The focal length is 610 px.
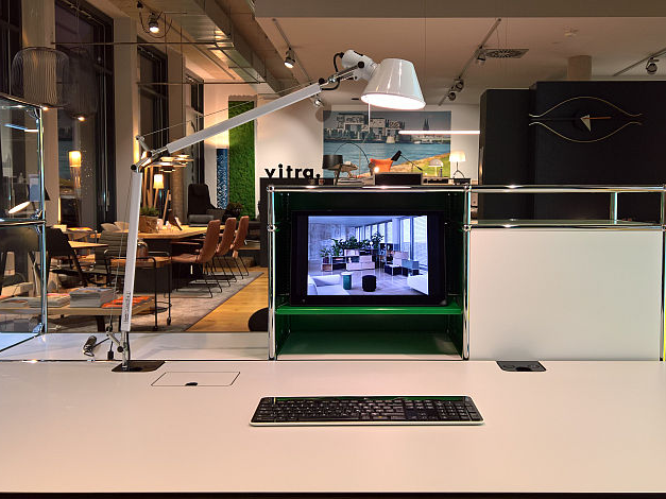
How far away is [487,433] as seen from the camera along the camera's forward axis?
4.31 feet

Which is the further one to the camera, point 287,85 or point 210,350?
point 287,85

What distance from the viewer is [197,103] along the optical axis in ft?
51.9

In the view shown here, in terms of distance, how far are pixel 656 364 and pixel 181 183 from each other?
43.4 ft

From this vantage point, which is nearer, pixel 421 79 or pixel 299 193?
pixel 299 193

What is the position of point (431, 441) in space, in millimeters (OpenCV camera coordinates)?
(207, 402, 1274)

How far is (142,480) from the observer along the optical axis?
43.4 inches

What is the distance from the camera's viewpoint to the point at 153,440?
128 cm

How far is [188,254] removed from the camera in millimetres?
8507

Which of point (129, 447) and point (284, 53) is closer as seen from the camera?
point (129, 447)

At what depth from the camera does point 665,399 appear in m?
1.52

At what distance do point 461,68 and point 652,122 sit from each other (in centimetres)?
464

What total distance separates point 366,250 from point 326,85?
0.57 m

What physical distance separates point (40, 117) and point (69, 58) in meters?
4.41

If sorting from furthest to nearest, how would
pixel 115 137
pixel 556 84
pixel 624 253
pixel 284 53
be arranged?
1. pixel 115 137
2. pixel 284 53
3. pixel 556 84
4. pixel 624 253

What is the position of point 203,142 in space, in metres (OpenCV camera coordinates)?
(-3.29, -2.71, 15.58)

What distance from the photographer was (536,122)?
19.8ft

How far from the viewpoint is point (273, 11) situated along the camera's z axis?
23.4ft

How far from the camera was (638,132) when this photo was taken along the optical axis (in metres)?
5.96

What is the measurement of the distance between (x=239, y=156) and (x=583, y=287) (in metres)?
14.6

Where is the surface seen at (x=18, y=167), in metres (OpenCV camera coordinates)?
(-1.16, -0.30, 2.28)

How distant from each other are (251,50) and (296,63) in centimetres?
283

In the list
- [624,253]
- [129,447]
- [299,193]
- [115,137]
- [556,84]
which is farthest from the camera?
[115,137]
